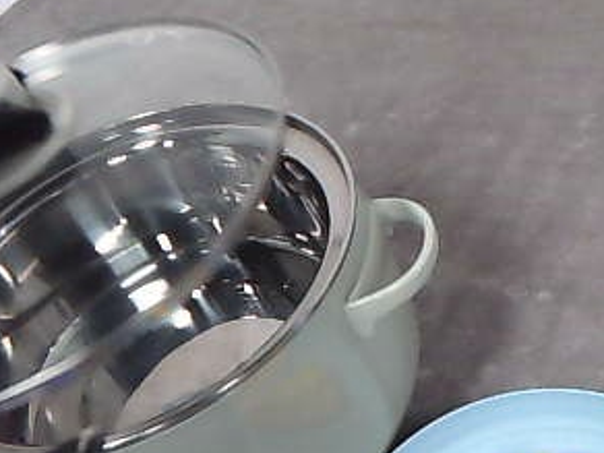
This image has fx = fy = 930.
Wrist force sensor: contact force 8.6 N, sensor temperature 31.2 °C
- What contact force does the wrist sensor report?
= The wrist sensor reports a contact force of 8.6 N.
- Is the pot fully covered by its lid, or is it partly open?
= The pot is partly open, with the lid tilted above it.
- Range to the surface at (108,267)? Give it in cm.
= 56.0
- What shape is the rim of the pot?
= Round
- what's the real distance the surface at (108,267) to the steamer at (282,383)
Give it in cm.
= 19.4
- Is the steamer at (282,383) less than 50 cm away from where the picture was taken?
= Yes.
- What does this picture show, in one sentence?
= A pale pot with a shiny metallic interior sits on a grey surface with a clear lid held over it, and part of a light blue object shows in the lower right corner.
- I'm trying to tell which is farther from the camera, the surface at (21,420) or the surface at (574,75).
= surface at (574,75)
